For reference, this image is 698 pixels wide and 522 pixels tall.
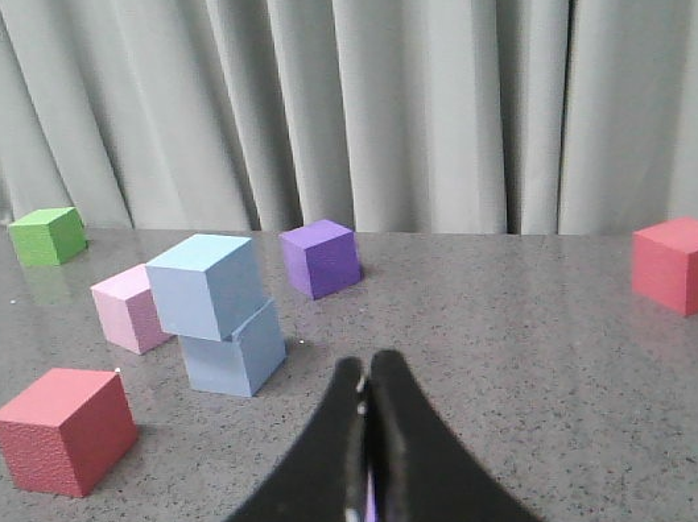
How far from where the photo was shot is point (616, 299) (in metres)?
0.595

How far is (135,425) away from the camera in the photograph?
525 millimetres

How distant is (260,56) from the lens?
0.816 metres

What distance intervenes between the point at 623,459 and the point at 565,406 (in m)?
0.060

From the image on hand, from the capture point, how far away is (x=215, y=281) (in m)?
0.490

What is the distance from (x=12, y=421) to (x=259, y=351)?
180mm

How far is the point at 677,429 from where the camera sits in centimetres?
43.5

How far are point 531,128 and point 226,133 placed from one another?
0.409 meters

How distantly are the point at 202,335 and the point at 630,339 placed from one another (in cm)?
34.5

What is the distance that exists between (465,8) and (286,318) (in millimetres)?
368

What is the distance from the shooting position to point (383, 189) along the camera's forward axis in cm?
81.9

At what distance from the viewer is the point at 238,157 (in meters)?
0.897

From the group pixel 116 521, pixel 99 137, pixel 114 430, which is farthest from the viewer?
pixel 99 137

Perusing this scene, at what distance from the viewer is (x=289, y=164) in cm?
89.0

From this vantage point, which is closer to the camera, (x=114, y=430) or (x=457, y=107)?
(x=114, y=430)

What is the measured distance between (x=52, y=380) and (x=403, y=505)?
47.9 cm

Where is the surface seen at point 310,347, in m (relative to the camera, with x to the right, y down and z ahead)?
(-0.035, 0.078, 0.595)

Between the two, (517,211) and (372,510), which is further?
(517,211)

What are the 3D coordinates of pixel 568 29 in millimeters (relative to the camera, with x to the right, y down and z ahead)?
(226, -239, 657)

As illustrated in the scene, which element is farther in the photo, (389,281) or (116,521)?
(389,281)

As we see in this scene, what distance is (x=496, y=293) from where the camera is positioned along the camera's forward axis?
638 mm

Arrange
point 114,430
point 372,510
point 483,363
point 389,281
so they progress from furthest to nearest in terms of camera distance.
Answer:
1. point 389,281
2. point 483,363
3. point 114,430
4. point 372,510

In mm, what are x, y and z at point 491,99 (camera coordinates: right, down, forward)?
(157, -178, 706)
